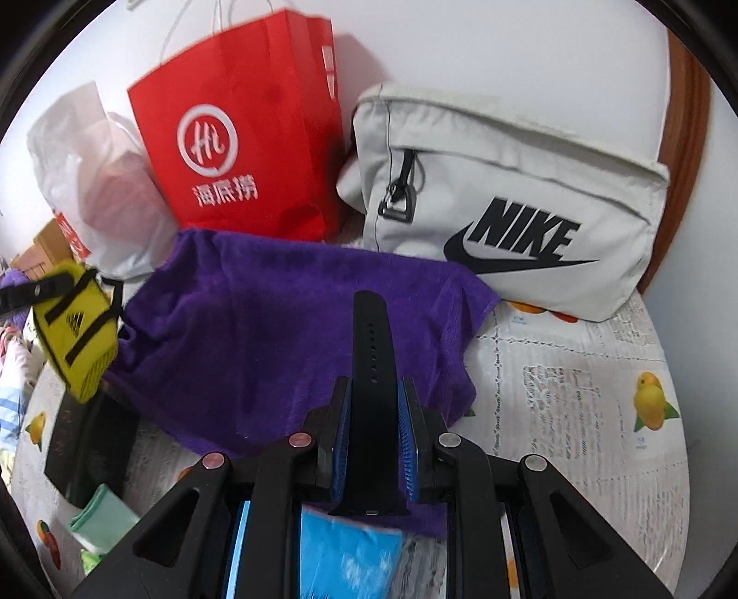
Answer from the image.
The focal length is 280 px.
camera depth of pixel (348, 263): 26.6 cm
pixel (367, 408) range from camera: 10.9 cm
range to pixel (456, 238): 22.3 cm
